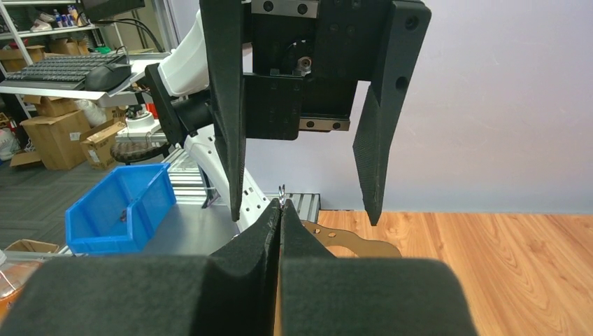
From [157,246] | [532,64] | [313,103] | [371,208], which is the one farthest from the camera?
[157,246]

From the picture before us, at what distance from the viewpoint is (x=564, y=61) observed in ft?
1.861

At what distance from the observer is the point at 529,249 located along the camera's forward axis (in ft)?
1.872

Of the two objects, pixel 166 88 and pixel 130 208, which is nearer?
pixel 166 88

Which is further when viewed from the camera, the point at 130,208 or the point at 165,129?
the point at 130,208

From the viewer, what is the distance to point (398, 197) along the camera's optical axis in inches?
30.10

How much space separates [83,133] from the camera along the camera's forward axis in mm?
3229

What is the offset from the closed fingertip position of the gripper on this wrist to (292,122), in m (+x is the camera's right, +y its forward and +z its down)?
(0.005, 0.065, -0.050)

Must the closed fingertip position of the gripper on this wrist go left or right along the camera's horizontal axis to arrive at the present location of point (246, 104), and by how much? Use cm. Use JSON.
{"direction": "left", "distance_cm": 2.6}

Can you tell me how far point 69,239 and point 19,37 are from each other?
13.091 feet

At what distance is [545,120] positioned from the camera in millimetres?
621

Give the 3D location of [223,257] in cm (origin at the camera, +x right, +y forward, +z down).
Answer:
(-1.8, 7.5, 2.3)

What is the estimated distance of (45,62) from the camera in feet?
2.322

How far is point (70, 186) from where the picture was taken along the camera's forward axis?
2766 mm

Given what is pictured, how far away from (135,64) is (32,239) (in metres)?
2.252

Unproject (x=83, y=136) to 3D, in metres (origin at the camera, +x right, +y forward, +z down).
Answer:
(-2.276, 3.229, -0.318)

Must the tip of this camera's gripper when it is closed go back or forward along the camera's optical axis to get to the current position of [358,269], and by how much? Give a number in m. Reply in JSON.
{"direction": "back", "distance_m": 0.116}

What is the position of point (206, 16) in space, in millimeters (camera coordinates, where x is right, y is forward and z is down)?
(-44, 153, -76)

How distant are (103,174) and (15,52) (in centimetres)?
191.1

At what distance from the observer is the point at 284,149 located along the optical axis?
0.762 m

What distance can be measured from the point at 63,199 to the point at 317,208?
2749 millimetres

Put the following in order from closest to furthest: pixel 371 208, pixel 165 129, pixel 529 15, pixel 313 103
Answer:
pixel 371 208 < pixel 313 103 < pixel 165 129 < pixel 529 15

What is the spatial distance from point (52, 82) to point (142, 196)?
0.296 metres

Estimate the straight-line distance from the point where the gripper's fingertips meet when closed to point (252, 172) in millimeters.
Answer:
669

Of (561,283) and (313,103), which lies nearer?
(313,103)

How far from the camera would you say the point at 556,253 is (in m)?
0.557

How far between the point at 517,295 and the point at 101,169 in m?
3.451
